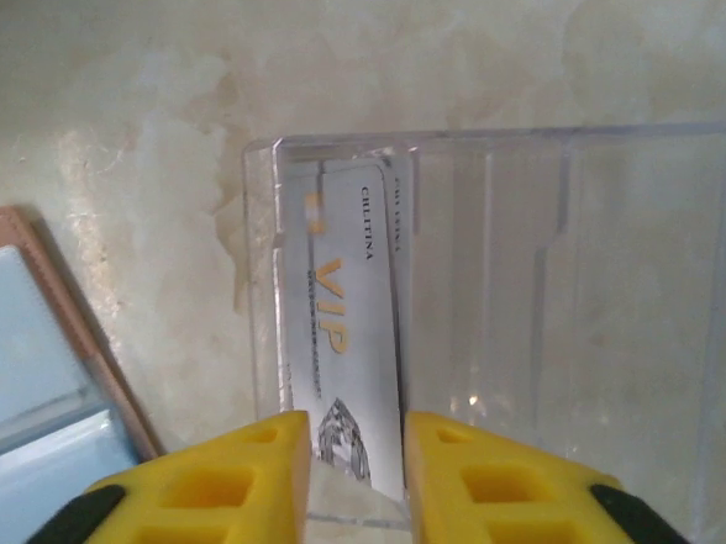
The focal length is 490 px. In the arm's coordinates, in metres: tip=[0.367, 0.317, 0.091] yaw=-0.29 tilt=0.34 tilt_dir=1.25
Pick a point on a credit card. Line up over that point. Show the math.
Credit card: at (337, 310)
Where the gripper would land: (356, 374)
Gap right in the picture ≈ -0.006 m
Gap up in the picture ≈ 0.015 m
Picture right, in the arm's axes = (cos(yaw), sin(yaw)) = (cos(-0.29), sin(-0.29)) = (0.958, -0.286)
Picture up, in the arm's axes = (-sin(yaw), cos(yaw)) = (0.286, 0.958)
Move = gap right × picture right + gap up × picture up = -0.006 × (0.958, -0.286) + 0.015 × (0.286, 0.958) = (-0.001, 0.016) m
Goal = tip + move = (0.367, 0.317) + (-0.001, 0.016) = (0.366, 0.333) m
Length of the move = √((-0.001)² + 0.016²) = 0.016 m
Lined up before moving (within 0.02 m)? 0.016 < 0.02, so yes
